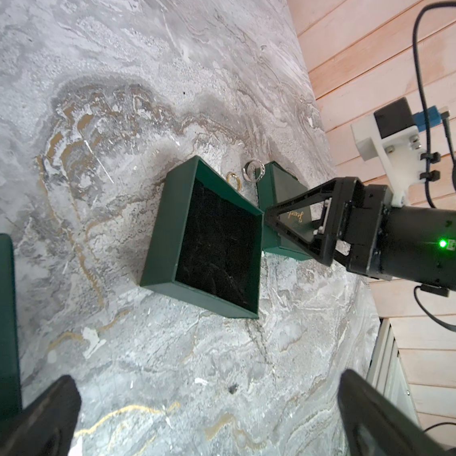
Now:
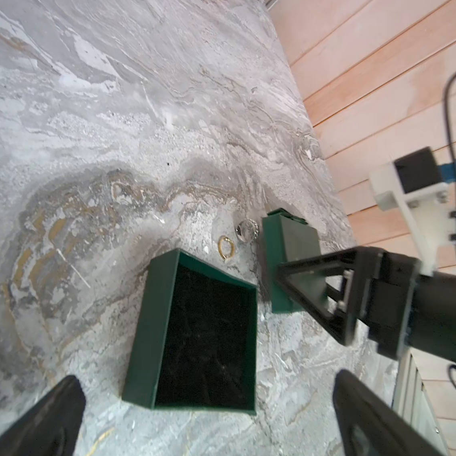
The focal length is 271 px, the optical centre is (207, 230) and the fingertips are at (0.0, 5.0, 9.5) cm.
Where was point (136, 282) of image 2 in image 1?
[154, 190]
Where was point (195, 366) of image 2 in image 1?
[206, 269]
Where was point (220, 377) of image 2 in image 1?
[227, 284]
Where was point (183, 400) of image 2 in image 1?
[197, 287]
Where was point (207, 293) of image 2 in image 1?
[218, 211]
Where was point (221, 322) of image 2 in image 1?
[229, 239]
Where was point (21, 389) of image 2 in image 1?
[53, 253]
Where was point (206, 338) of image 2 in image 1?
[215, 249]
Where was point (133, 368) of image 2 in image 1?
[151, 260]
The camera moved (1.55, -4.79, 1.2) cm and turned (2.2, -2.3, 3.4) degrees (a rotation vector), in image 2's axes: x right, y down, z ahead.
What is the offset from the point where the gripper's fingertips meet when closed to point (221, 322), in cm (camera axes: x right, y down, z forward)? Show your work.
Same point in image 1: (229, 239)
Lens distortion: small, but non-square pixels can throw off triangulation
Estimated depth ≈ 19.4 cm
Right of the camera ≈ 1.0 cm
Down from the camera ≈ 6.1 cm
Offset = (right, down, depth) − fingertips = (1.0, 6.1, 19.4) − (0.0, 5.0, 9.5) = (1.0, 1.1, 9.9) cm
Would the fingertips close on that exact spot? no
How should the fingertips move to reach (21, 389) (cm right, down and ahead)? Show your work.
Same point in image 1: (53, 253)
Lens distortion: small
With the camera's turn undone = (53, 253) rotated by (-2.2, 2.3, -3.4) degrees = (68, 272)
Shift in y = 272 − 389 = -117 px
Pixels from centre = 272 − 230 = 42 px
Depth = (focal length × move down − pixels from centre × move ahead) / shift = (271 × (-4.79) − 42 × 1.2) / (-117) = (-1298.09 − 50.4) / (-117) = -1348.49 / (-117) = 11.5 cm
Right of the camera ≈ -7.9 cm
Down from the camera ≈ 6.3 cm
Offset = (right, down, depth) − fingertips = (-7.9, 6.3, 11.5) − (0.0, 5.0, 9.5) = (-7.9, 1.3, 2.0) cm
Would the fingertips close on that exact spot? no
